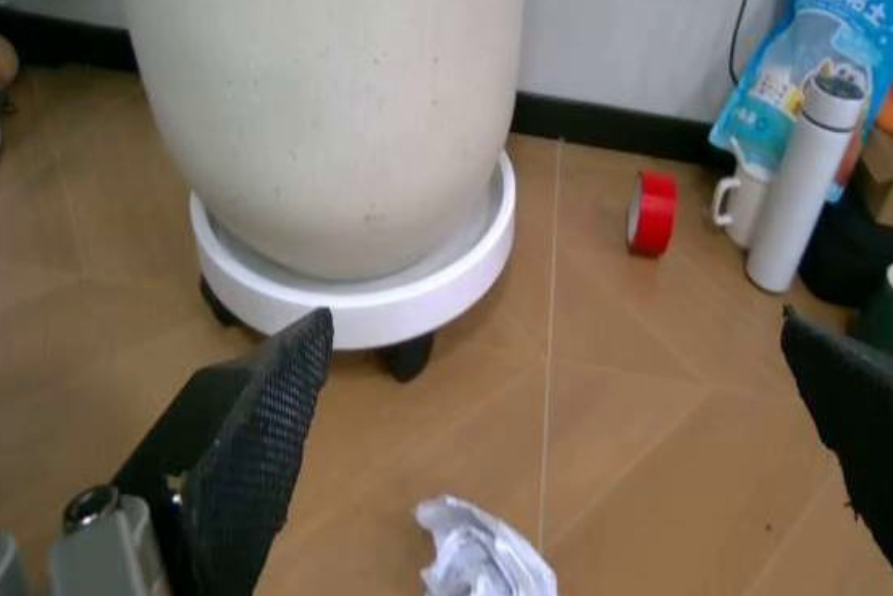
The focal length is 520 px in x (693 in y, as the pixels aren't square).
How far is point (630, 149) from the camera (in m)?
0.95
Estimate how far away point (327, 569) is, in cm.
47.0
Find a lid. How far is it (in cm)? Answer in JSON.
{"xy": [834, 102], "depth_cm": 61.8}
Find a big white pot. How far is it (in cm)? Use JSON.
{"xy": [328, 67], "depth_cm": 40.2}
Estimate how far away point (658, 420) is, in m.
0.60
